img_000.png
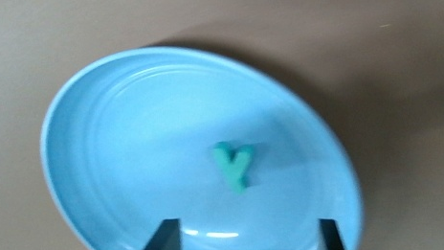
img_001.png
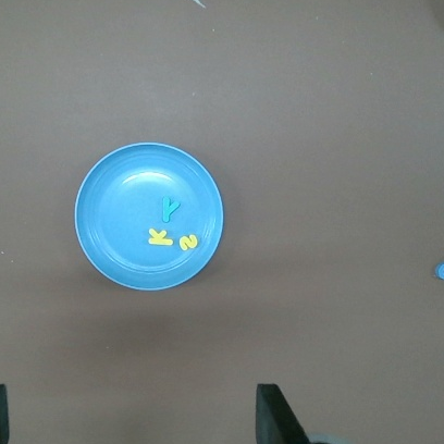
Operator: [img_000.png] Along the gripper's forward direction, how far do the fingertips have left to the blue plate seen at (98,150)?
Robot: 7.5 centimetres
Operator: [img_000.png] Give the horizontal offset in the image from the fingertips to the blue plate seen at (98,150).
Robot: 10.2 centimetres left
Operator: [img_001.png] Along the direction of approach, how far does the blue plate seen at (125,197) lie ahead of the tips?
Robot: 41.7 centimetres
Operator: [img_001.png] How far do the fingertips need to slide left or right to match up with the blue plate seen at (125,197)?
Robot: 3.7 centimetres left
